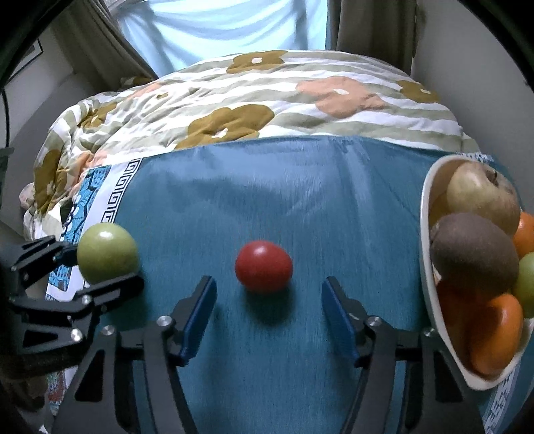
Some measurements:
closer to camera (the floral quilt seen at <267, 99> vs the small red round fruit seen at <264, 265>) - The small red round fruit
direct distance the small red round fruit seen at <264, 265>–the floral quilt seen at <267, 99> - 23 inches
depth to the white bowl seen at <425, 217> - 4 inches
